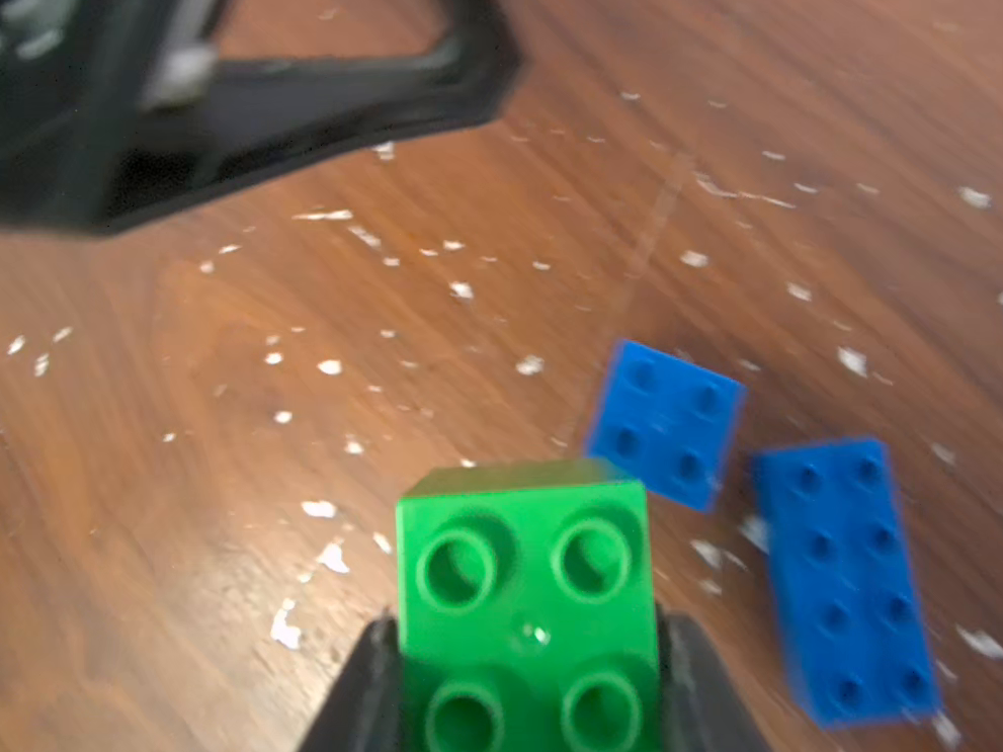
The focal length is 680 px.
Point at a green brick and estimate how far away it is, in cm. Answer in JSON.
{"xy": [527, 629], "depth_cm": 8.5}
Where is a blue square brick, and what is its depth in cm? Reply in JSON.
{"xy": [670, 409], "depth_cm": 17.3}
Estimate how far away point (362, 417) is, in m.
0.22
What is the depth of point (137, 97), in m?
0.07
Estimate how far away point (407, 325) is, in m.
0.22
